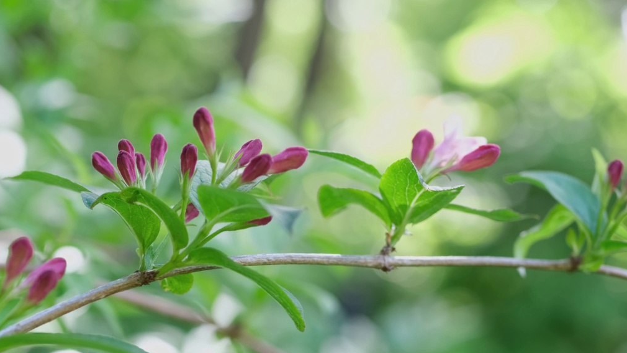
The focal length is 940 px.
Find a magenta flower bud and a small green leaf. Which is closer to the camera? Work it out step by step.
Magenta flower bud: pixel (477, 159), depth ≈ 29.1 cm
Small green leaf: pixel (89, 344), depth ≈ 22.9 cm
Compare the depths: 22.9 < 29.1
Closer: small green leaf
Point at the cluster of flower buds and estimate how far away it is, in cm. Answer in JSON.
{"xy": [451, 151], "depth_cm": 30.0}
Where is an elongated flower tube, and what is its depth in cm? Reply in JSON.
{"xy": [205, 130], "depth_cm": 27.0}
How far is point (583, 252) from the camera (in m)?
0.31
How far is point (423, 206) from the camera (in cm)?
27.6
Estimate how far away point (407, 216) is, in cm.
28.2
